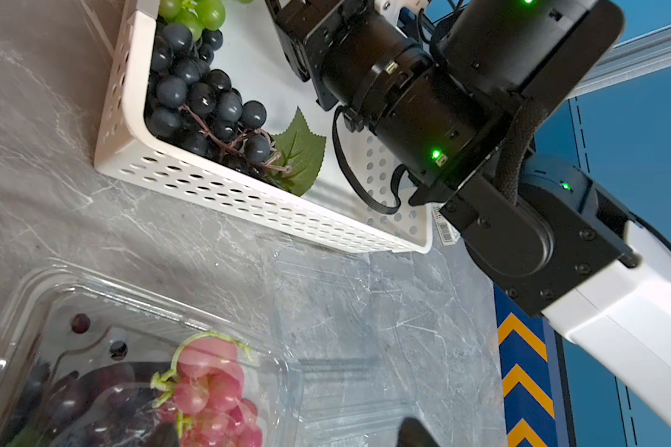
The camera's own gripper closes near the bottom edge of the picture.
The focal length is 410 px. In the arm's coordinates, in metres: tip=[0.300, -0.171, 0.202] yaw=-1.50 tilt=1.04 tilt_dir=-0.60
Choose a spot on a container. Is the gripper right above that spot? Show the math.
Container: at (59, 415)
Where the gripper would land: (94, 394)
Gap right in the image ≈ -0.011 m
Gap up in the image ≈ -0.006 m
Image right, in the arm's axes = (cos(yaw), sin(yaw)) = (cos(-1.50), sin(-1.50)) = (0.071, -0.997)
Image up, in the arm's axes = (-sin(yaw), cos(yaw)) = (0.997, 0.071)
Move = gap right · image right + gap up · image up = -0.011 · (0.071, -0.997) + (-0.006) · (0.997, 0.071) = (-0.007, 0.011) m
Target = tip + move = (0.300, -0.171) + (-0.007, 0.011) = (0.293, -0.160) m
Length of the move = √((-0.007)² + 0.011²) = 0.013 m
Lined up (within 0.02 m)? 0.013 < 0.02, so yes
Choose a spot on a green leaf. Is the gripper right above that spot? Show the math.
Green leaf: at (299, 144)
Where the gripper would land: (94, 394)
Gap right in the image ≈ 0.148 m
Gap up in the image ≈ 0.161 m
Image right, in the arm's axes = (cos(yaw), sin(yaw)) = (cos(-1.50), sin(-1.50)) = (0.071, -0.997)
Image up, in the arm's axes = (-sin(yaw), cos(yaw)) = (0.997, 0.071)
Move = gap right · image right + gap up · image up = 0.148 · (0.071, -0.997) + 0.161 · (0.997, 0.071) = (0.171, -0.136) m
Target = tip + move = (0.300, -0.171) + (0.171, -0.136) = (0.471, -0.307) m
Length of the move = √(0.171² + (-0.136)²) = 0.218 m
Lined up (within 0.02 m)? 0.218 ≥ 0.02, so no
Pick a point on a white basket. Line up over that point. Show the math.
White basket: at (326, 215)
Where the gripper would land: (94, 394)
Gap right in the image ≈ 0.136 m
Gap up in the image ≈ 0.097 m
Image right, in the arm's axes = (cos(yaw), sin(yaw)) = (cos(-1.50), sin(-1.50)) = (0.071, -0.997)
Image up, in the arm's axes = (-sin(yaw), cos(yaw)) = (0.997, 0.071)
Move = gap right · image right + gap up · image up = 0.136 · (0.071, -0.997) + 0.097 · (0.997, 0.071) = (0.106, -0.129) m
Target = tip + move = (0.300, -0.171) + (0.106, -0.129) = (0.406, -0.300) m
Length of the move = √(0.106² + (-0.129)²) = 0.167 m
Already lined up (within 0.02 m)? 0.167 ≥ 0.02, so no
